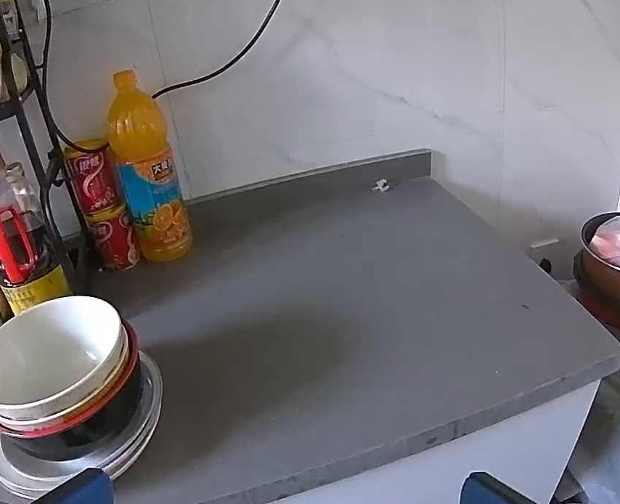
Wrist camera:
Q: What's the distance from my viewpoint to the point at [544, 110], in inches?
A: 36.5
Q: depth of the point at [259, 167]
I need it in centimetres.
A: 84.4
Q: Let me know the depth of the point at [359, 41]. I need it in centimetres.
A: 77.6
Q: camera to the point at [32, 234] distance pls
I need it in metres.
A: 0.597
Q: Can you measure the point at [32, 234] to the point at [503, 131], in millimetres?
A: 793
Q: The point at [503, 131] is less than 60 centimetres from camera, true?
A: No
